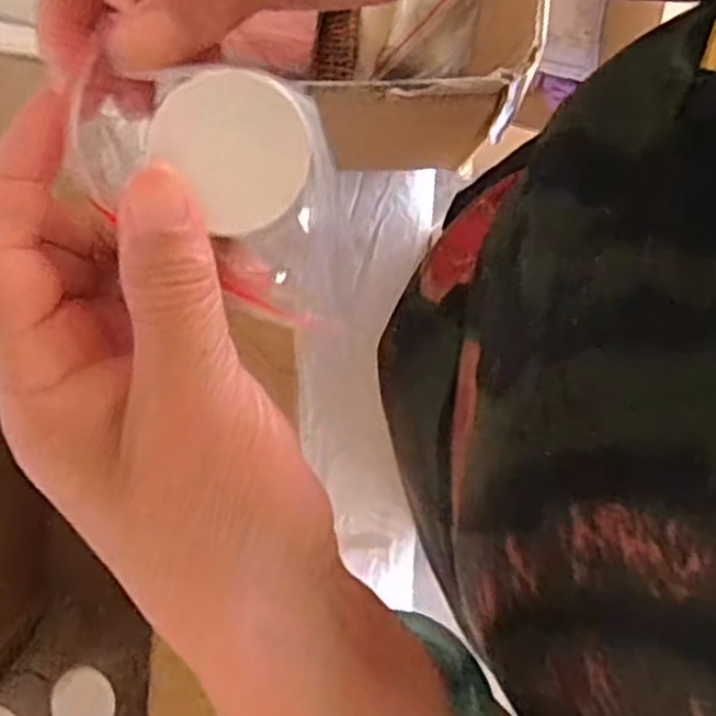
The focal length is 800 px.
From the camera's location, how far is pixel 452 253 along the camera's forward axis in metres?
0.437

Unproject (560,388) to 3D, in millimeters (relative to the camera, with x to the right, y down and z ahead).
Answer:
(56, 5, 247)

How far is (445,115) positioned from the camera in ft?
1.689

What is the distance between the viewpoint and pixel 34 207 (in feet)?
0.574

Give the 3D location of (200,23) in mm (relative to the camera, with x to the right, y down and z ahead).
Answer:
(-39, -83, 181)

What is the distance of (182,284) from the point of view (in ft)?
0.559

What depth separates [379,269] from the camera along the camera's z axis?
0.714m

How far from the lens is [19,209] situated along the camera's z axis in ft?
0.567

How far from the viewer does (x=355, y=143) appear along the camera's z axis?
565 mm

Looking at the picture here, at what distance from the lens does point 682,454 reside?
0.715 feet

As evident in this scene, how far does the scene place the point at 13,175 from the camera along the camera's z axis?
17.2 cm
